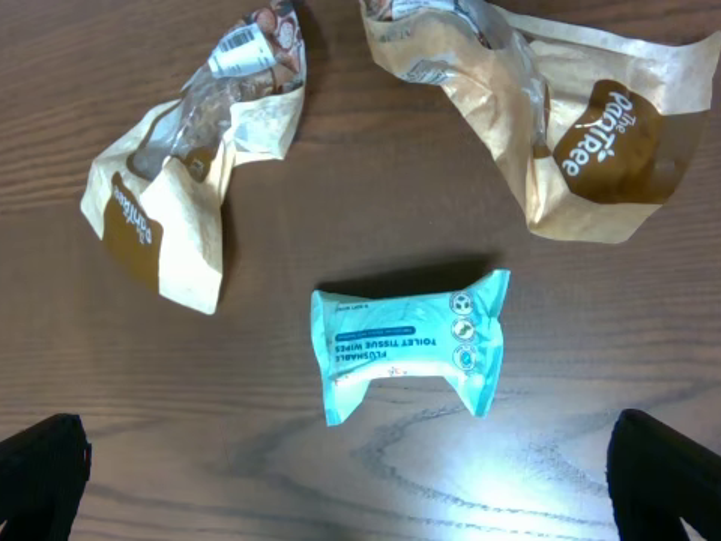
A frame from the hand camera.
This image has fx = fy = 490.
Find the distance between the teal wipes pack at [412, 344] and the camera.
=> 28.1 cm
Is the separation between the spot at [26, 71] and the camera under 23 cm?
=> No
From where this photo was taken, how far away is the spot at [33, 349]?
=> 38.8 cm
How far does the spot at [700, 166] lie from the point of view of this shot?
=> 29.6 cm
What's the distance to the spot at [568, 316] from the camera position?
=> 31.1 cm
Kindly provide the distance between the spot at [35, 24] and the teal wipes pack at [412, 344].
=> 40.2 cm
